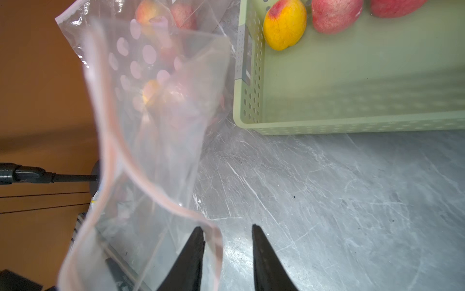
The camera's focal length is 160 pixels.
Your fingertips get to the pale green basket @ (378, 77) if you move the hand 7.7 in right, 2.5 in up and 6.4 in forward.
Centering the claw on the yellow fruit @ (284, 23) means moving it 3.1 in right and 4.9 in up.
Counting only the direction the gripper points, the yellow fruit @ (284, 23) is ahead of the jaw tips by 8.6 in.
